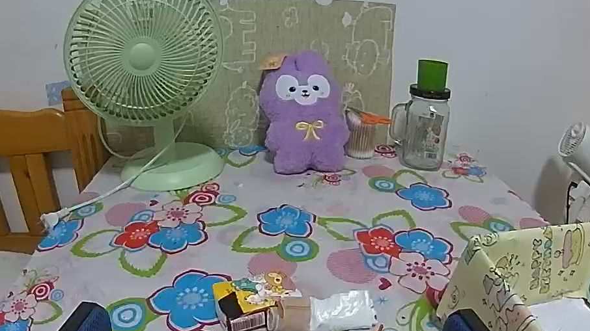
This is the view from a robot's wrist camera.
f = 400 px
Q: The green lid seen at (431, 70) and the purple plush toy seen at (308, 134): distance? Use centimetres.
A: As the crow flies, the green lid seen at (431, 70) to the purple plush toy seen at (308, 134) is 23.5 cm.
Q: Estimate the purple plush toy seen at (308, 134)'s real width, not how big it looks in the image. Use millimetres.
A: The width of the purple plush toy seen at (308, 134) is 123 mm.
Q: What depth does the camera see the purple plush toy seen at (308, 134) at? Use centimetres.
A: The purple plush toy seen at (308, 134) has a depth from the camera of 63.6 cm.
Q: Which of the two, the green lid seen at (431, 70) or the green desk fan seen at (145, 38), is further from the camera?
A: Measured from the camera, the farther of the green lid seen at (431, 70) and the green desk fan seen at (145, 38) is the green lid.
